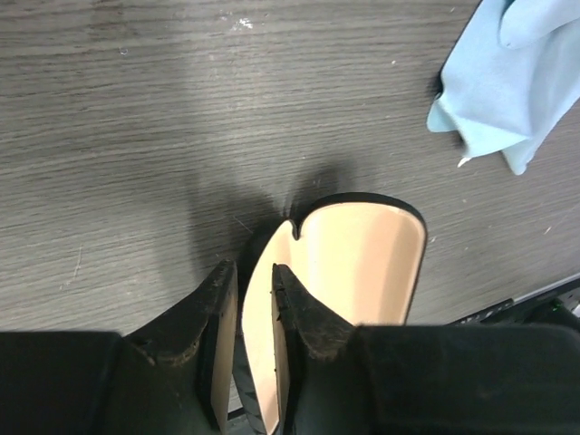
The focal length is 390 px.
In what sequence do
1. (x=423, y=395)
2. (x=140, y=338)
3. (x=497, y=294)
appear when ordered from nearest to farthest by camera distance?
(x=423, y=395), (x=140, y=338), (x=497, y=294)

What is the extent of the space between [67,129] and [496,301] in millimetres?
427

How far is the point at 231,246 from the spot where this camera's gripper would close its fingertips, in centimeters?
4.6

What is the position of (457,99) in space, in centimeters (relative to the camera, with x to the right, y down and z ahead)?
(7.9, -5.7, 19.4)

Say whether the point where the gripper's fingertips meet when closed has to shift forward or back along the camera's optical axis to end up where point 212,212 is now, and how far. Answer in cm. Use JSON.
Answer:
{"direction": "forward", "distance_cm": 2.5}

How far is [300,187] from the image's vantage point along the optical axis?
19.1 cm

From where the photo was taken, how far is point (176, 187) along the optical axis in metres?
0.16

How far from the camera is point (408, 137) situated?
8.19 inches

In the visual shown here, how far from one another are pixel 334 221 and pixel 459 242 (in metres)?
0.15

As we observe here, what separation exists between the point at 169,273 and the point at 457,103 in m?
0.16

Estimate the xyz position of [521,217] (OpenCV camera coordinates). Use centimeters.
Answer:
(18.5, 0.0, 32.8)

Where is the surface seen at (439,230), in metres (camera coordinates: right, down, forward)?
(0.103, 0.009, 0.279)

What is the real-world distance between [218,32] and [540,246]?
376 millimetres

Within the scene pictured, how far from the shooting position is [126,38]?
0.387 feet

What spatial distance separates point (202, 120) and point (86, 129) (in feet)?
0.13

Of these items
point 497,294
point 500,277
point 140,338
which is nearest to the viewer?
point 140,338

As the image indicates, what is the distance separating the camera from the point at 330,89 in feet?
0.55

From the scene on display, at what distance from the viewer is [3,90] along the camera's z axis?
4.29 inches

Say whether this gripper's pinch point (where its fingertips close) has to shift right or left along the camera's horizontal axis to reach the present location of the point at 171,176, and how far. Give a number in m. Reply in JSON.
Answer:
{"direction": "left", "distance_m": 0.033}

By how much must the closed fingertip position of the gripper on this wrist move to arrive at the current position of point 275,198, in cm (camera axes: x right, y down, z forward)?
(0.7, -2.8, 3.9)

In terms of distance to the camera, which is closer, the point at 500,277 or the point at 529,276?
the point at 500,277

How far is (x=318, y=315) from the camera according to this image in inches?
3.55

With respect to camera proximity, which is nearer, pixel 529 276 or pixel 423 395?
pixel 423 395

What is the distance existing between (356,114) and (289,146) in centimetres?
3.5

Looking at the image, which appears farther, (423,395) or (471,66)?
(471,66)

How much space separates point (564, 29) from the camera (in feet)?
0.71

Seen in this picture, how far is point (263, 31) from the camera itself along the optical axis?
138mm
